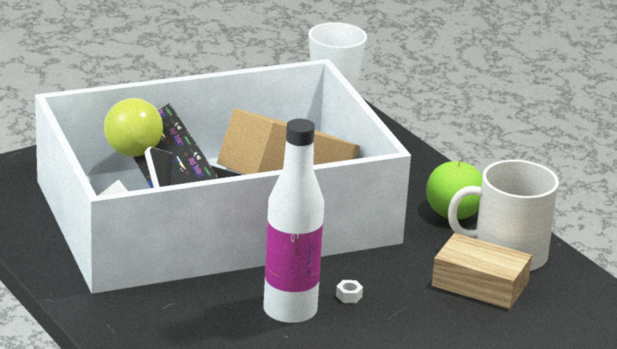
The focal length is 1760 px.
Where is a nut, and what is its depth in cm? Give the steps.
Pixel: (349, 291)
Edges: (336, 290), (361, 292)
Size in pixels = sqrt((361 - 336)^2 + (292 - 290)^2) = 25 px
Actual size ≈ 2.9 cm
Distance from the camera = focal length * actual size / size in pixels = 1760 * 2.9 / 25 = 204.2 cm
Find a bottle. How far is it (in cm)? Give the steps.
Pixel: (295, 231)
Edges: (267, 219), (322, 222)
Size in pixels = sqrt((322 - 267)^2 + (222 - 219)^2) = 55 px
Actual size ≈ 5.9 cm
Distance from the camera = focal length * actual size / size in pixels = 1760 * 5.9 / 55 = 188.8 cm
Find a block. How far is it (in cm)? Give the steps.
Pixel: (482, 270)
Edges: (435, 257), (527, 283)
Size in pixels = sqrt((527 - 435)^2 + (283 - 257)^2) = 96 px
Actual size ≈ 11.1 cm
Distance from the camera = focal length * actual size / size in pixels = 1760 * 11.1 / 96 = 203.5 cm
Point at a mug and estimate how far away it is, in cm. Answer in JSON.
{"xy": [513, 208], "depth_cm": 201.6}
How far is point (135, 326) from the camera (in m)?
1.923
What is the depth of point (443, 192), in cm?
211.7
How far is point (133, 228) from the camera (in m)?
1.951
